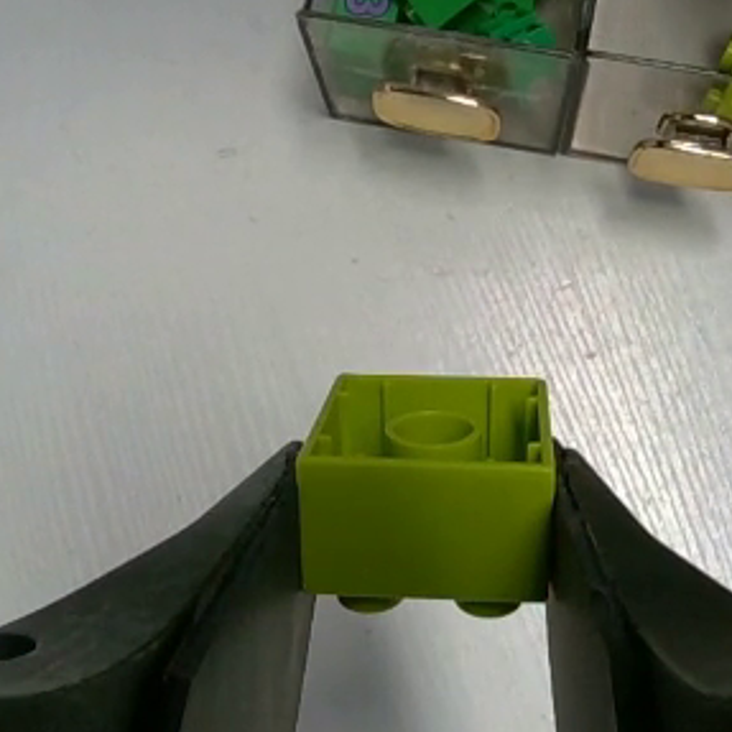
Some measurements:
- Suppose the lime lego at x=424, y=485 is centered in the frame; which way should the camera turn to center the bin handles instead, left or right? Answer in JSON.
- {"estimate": "right"}
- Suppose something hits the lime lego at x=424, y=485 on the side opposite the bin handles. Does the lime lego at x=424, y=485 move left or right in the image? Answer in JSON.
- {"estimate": "right"}
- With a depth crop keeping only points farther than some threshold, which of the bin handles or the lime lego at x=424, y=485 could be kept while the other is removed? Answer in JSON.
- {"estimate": "the bin handles"}
